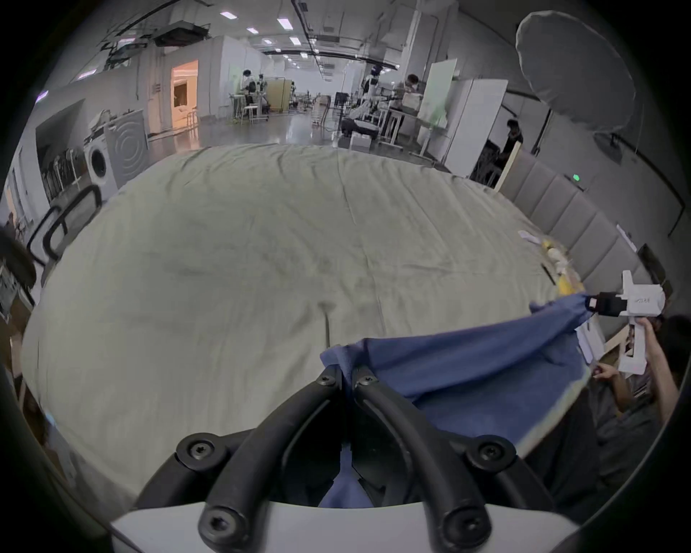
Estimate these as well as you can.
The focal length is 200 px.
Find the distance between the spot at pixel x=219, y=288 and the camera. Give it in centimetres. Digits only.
26.6
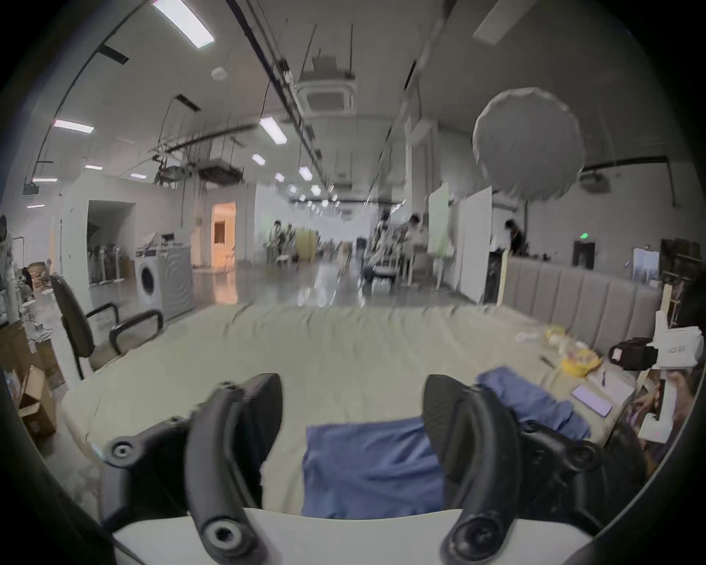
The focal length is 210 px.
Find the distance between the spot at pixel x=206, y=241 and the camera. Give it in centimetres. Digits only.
627.2
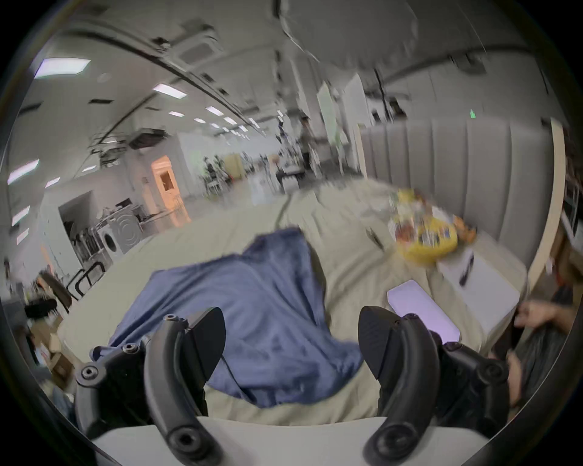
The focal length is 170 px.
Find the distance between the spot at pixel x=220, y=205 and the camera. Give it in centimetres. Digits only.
396.8
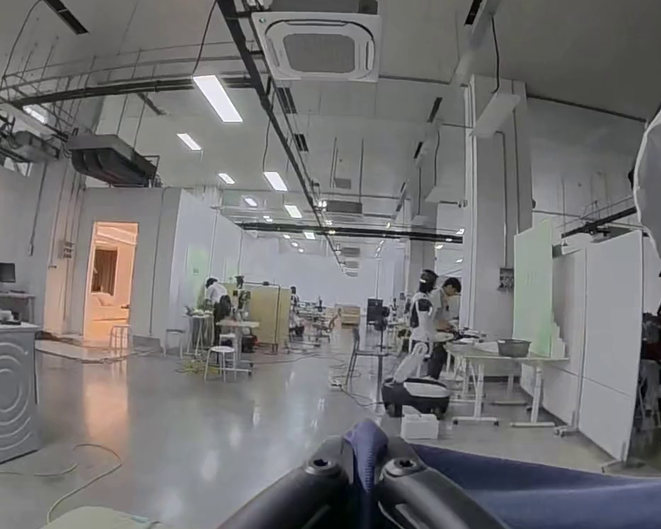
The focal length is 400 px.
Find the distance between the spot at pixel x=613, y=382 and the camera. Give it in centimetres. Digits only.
253.2
